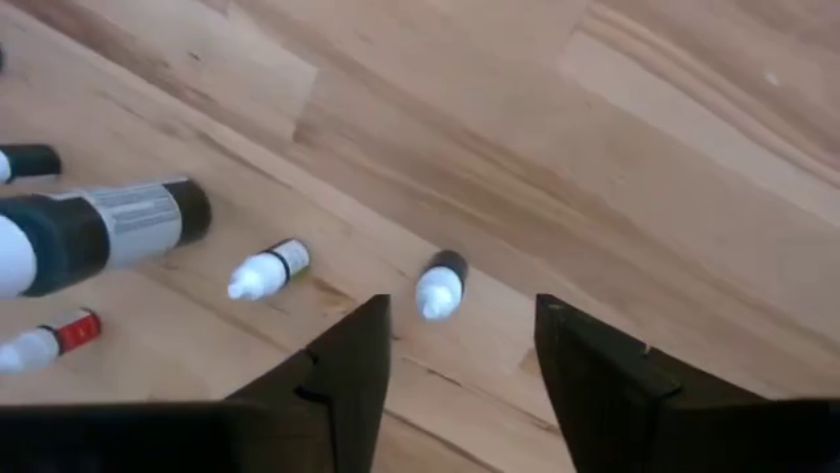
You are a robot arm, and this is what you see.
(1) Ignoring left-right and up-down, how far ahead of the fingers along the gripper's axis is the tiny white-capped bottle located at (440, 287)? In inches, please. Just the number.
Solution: 1.8
